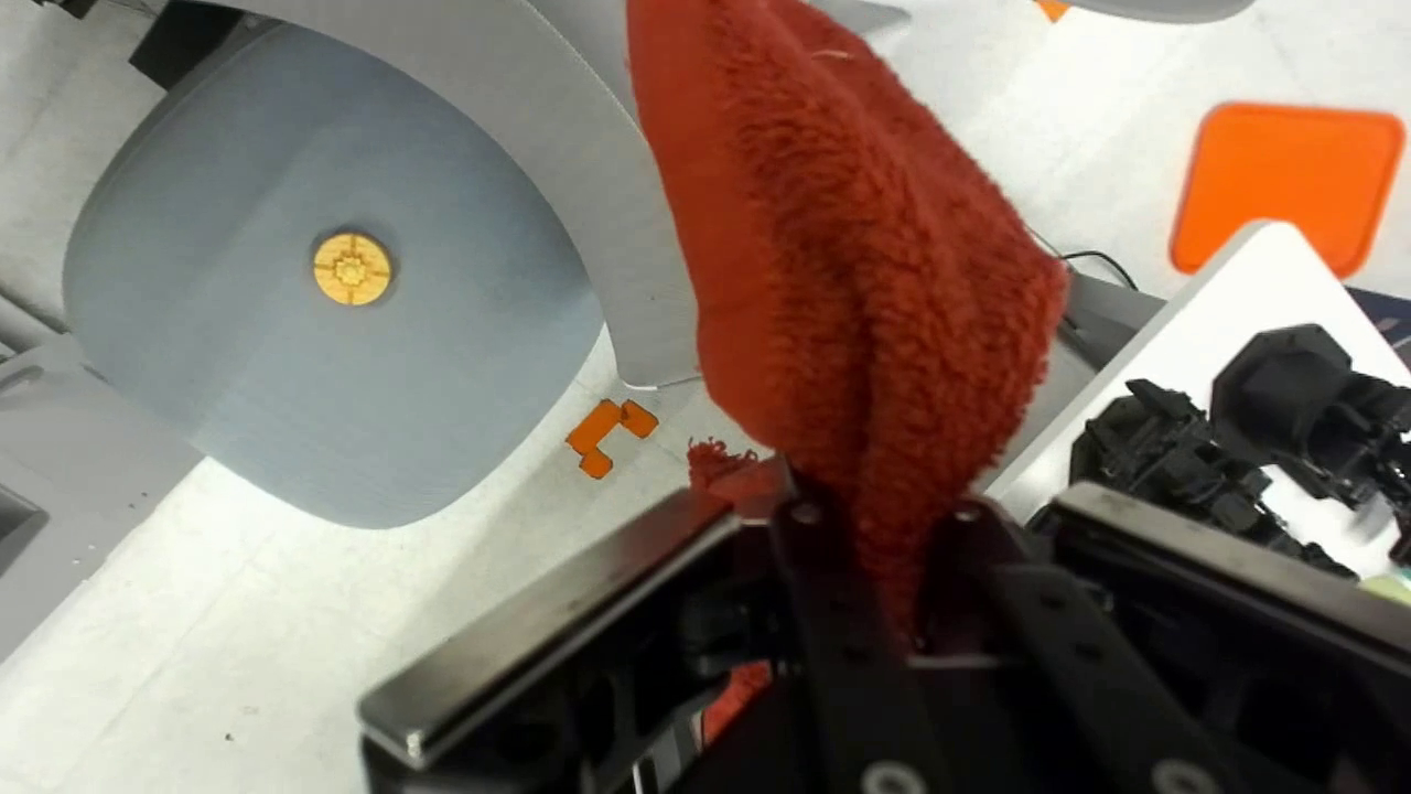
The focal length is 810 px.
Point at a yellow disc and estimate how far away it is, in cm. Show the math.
Location: (349, 257)
Endpoints: (313, 269), (390, 269)
Size in the image = 390 - 313 = 77 px
Physical size ~ 7.3 cm
Depth = focal length * physical size / size in the image = 810 * 7.3 / 77 = 76.8 cm
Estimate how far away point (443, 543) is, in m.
1.419
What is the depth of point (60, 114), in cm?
107.8
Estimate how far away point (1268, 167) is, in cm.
139.2
